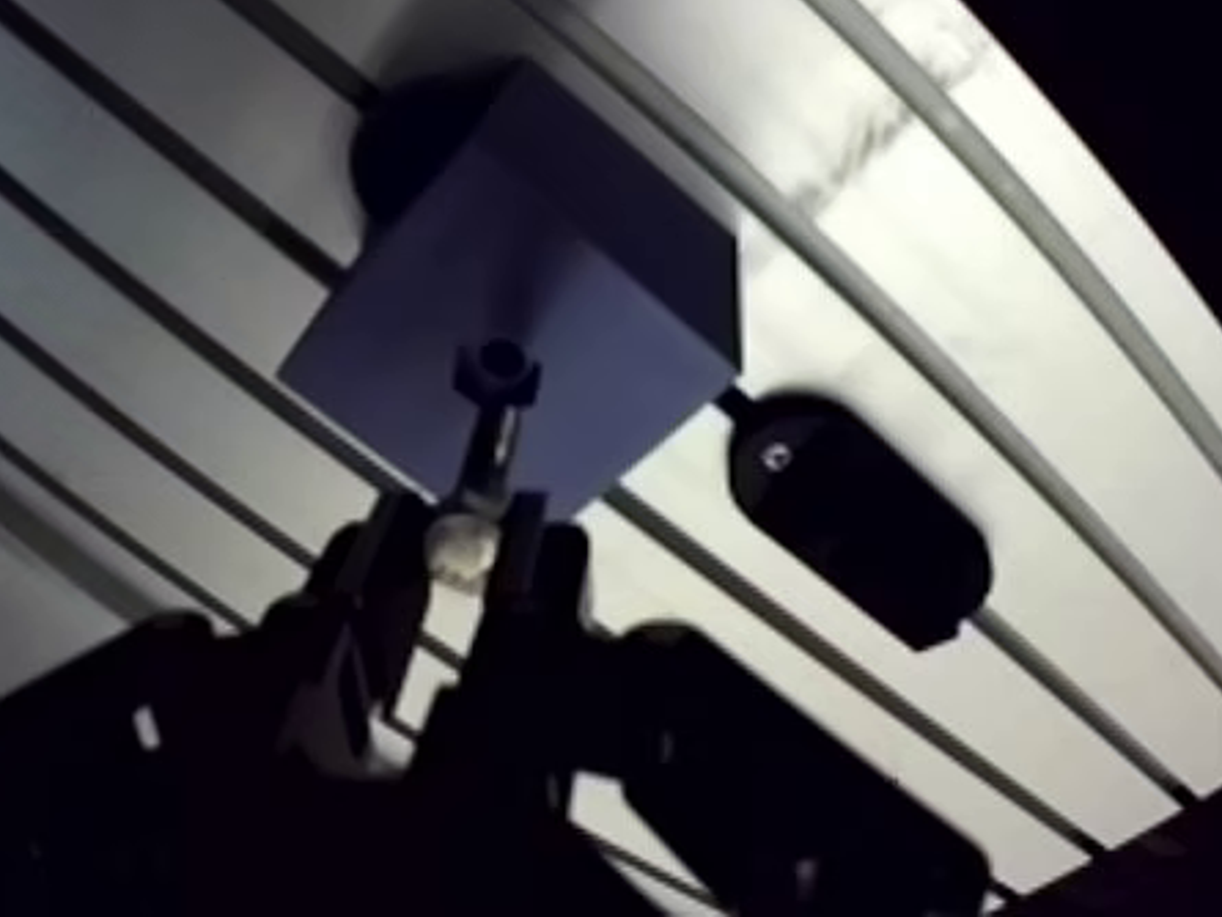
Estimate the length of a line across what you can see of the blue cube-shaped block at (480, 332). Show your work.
Real span: about 9.5 cm
Endpoints: (382, 453), (630, 149)
Span in pixels = sqrt((630 - 382)^2 + (453 - 149)^2) = 392 px
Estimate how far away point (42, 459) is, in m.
0.336
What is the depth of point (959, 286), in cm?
28.1
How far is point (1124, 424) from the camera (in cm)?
30.1
